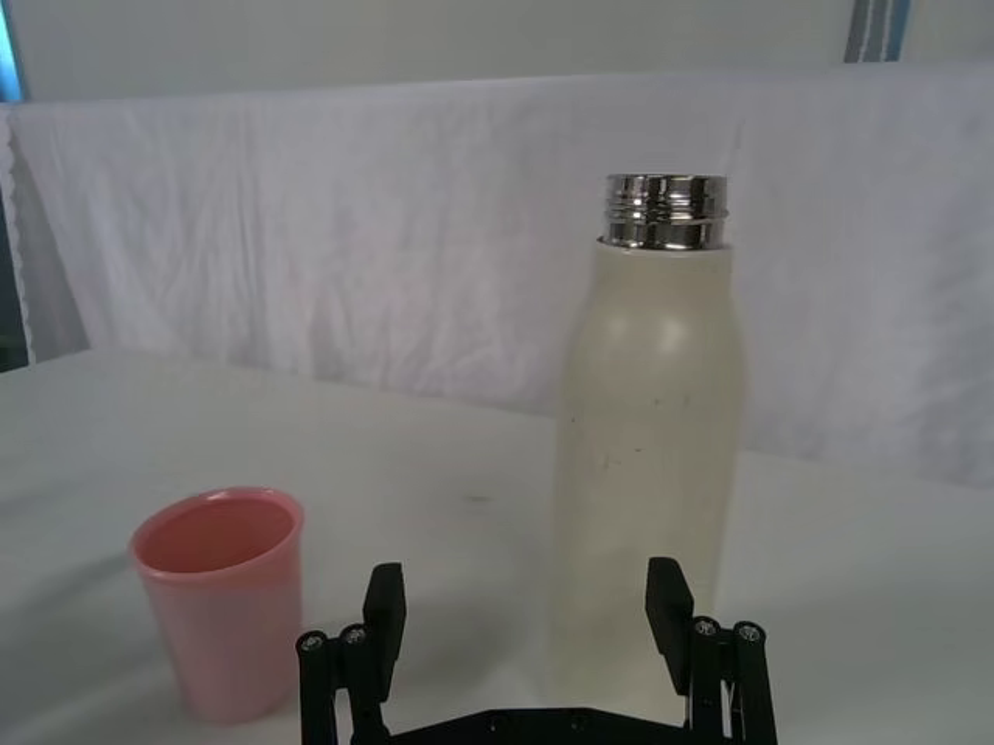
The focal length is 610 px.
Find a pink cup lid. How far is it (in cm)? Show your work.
Location: (221, 598)
Edges: (151, 605), (302, 605)
Apparent span = 302 - 151 = 151 px
True span: about 6.0 cm
Distance = focal length * true span / apparent span = 610 * 6.0 / 151 = 24.2 cm
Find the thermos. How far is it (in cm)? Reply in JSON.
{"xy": [653, 450], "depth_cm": 20.7}
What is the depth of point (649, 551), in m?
0.220
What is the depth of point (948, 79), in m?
0.449
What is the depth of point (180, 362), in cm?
74.9
